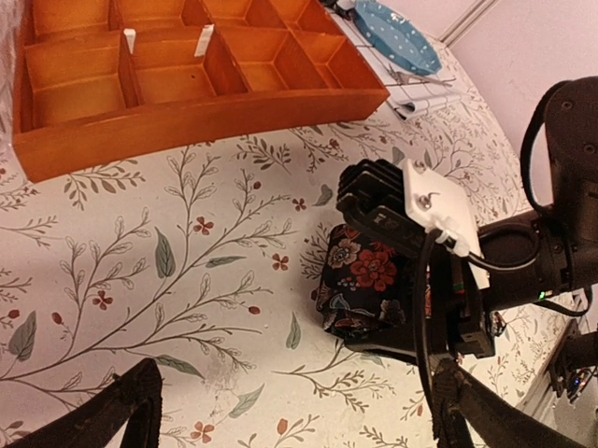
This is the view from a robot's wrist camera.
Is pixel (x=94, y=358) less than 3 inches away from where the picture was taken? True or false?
False.
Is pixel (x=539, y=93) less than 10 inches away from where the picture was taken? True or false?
False.
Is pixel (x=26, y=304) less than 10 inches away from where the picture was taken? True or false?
True.
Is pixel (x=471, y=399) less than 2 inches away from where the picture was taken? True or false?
False.
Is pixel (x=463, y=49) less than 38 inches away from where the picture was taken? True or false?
True.
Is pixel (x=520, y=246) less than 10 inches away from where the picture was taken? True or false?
True.
